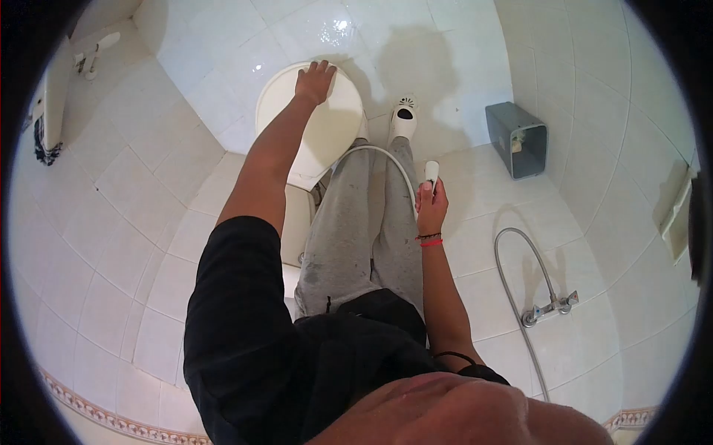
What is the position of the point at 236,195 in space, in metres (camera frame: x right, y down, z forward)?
(-0.175, -0.046, 0.292)

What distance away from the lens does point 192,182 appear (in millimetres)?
907

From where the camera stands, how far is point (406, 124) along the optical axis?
1025 mm

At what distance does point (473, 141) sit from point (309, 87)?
3.147 feet

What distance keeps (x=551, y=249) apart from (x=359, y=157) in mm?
889

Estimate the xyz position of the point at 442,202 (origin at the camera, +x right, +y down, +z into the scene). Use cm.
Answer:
(18.7, -5.5, 48.4)

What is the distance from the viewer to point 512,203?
2.826 feet

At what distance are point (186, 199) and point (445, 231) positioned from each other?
118.9cm

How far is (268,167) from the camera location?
1.038 feet

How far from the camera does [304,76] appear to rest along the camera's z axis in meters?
0.488

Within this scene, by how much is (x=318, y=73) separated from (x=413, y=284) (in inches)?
24.35

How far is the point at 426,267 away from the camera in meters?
0.495

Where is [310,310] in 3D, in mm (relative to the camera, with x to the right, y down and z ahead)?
(-114, 196, 509)

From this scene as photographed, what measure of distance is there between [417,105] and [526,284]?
3.093 ft

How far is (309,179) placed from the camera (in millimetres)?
886

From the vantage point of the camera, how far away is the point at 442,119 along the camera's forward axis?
1.031 meters

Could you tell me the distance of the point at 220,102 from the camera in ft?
3.217

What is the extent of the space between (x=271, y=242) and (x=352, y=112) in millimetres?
563
